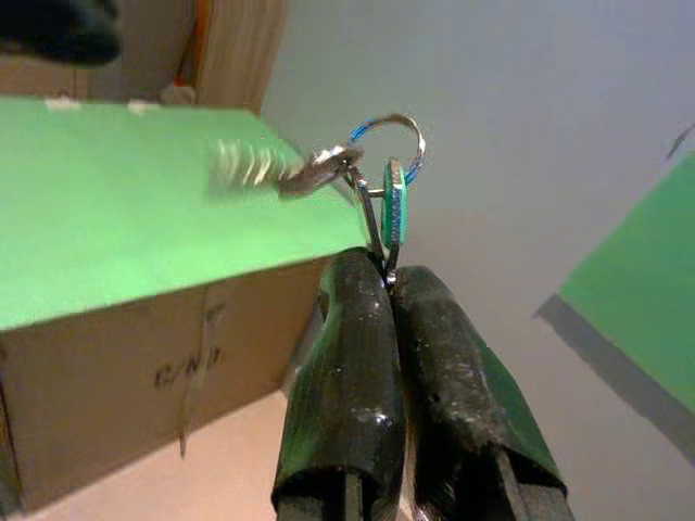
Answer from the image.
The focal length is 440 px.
[request] Taking depth into account, what's the distance between pixel (371,356) and pixel (479,411)? Tell me briefly.
[reply] 1.6 centimeters
[request] How far into the scene is pixel (404,289), counting from the camera? Answer in a sentence.
[reply] Pixel (404,289) sits about 8.2 centimeters away.
[request] In the actual world, pixel (599,365) is how far from pixel (404,289)? Tell me briefly.
[reply] Looks like 53.5 centimeters.
[request] How far off is pixel (371,356) from whoever took this picture? Tell me briefly.
[reply] Around 6.2 centimeters.
[request] Pixel (568,330): less than 40 centimeters from camera? (yes/no)
[reply] no
[request] Say the depth of pixel (346,319). Tell me briefly.
[reply] Around 6.9 centimeters.
